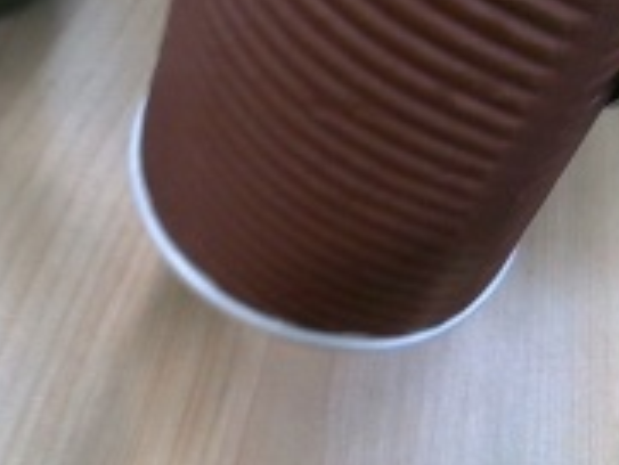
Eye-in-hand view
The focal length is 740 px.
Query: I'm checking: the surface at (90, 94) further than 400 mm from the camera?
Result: No.
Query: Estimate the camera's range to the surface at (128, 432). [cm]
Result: 17.9 cm.
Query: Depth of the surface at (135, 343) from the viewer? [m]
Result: 0.190 m.
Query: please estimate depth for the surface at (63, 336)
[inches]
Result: 7.2 in.
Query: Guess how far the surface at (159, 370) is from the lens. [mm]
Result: 189 mm.
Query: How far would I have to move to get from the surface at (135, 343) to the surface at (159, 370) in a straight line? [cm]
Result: 0.9 cm.
